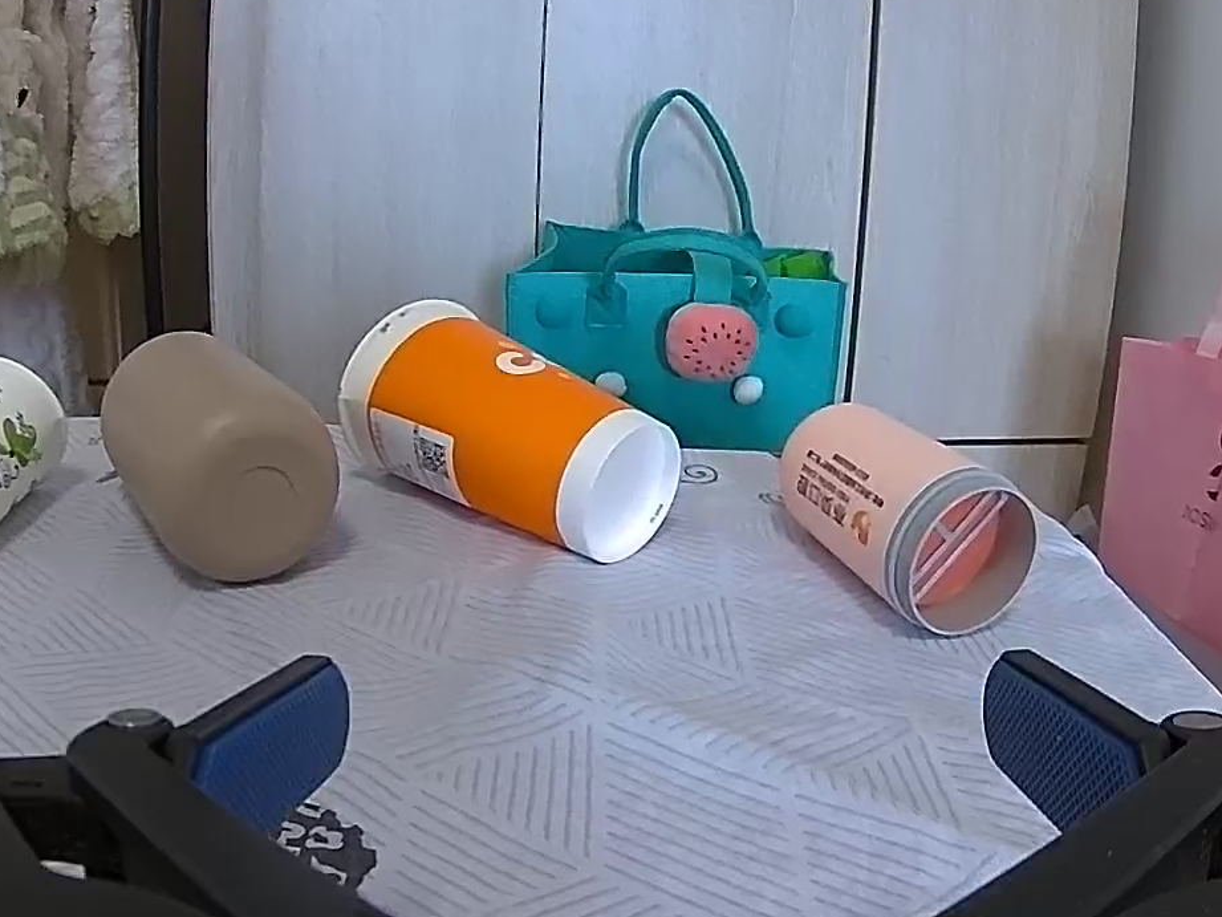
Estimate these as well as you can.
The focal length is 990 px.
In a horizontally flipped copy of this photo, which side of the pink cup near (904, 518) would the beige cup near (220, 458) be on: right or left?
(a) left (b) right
b
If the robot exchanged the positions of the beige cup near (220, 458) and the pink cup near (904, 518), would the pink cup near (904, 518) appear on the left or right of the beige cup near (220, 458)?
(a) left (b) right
a
